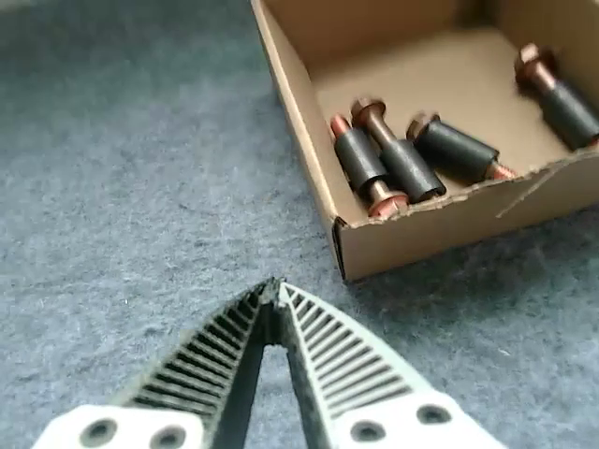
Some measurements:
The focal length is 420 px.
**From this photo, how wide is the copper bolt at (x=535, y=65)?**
2.1 centimetres

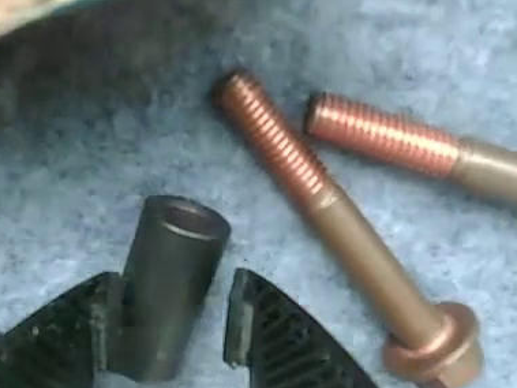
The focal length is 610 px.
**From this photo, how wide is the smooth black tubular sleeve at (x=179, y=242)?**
1.6 centimetres

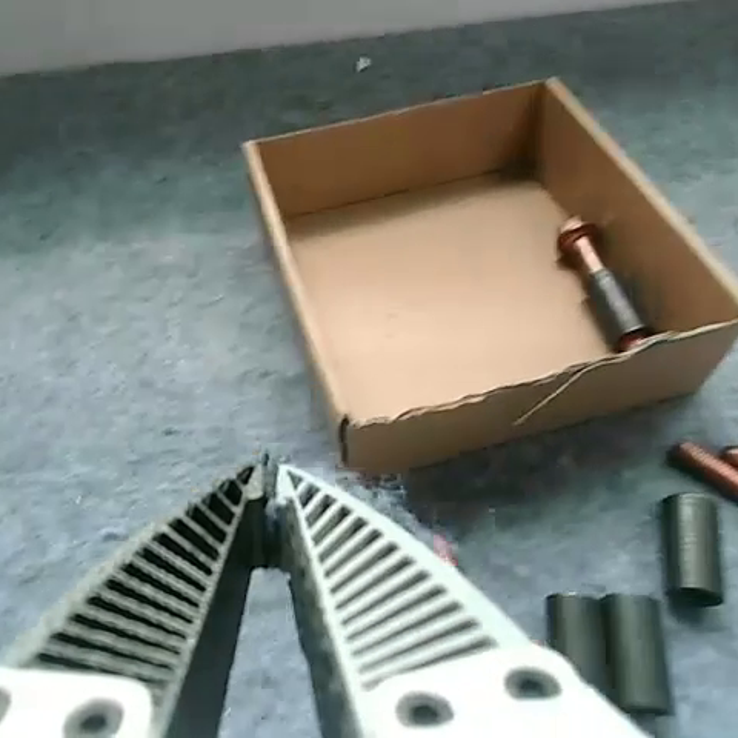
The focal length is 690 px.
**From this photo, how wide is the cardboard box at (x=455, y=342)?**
15.2 centimetres

